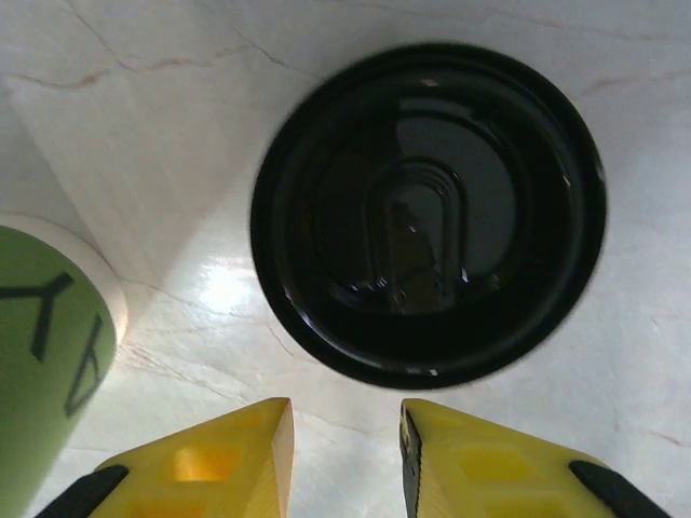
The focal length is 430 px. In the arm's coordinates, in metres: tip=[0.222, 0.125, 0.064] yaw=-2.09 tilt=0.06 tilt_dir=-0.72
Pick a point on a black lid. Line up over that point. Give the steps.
Black lid: pixel (428, 205)
Going straight down, the gripper lands at: (345, 347)
Gap right in the picture ≈ 0.024 m
Gap up in the picture ≈ 0.034 m
Picture right, in the arm's axes = (cos(yaw), sin(yaw)) = (cos(-2.09), sin(-2.09)) = (-0.496, -0.868)
Picture up, in the arm's axes = (-sin(yaw), cos(yaw)) = (0.868, -0.496)
Move = gap right × picture right + gap up × picture up = 0.024 × (-0.496, -0.868) + 0.034 × (0.868, -0.496) = (0.018, -0.038) m
Goal = tip + move = (0.222, 0.125) + (0.018, -0.038) = (0.240, 0.087) m
Distance to move = √(0.018² + (-0.038)²) = 0.042 m
Lined up already (within 0.02 m)? 0.042 ≥ 0.02, so no
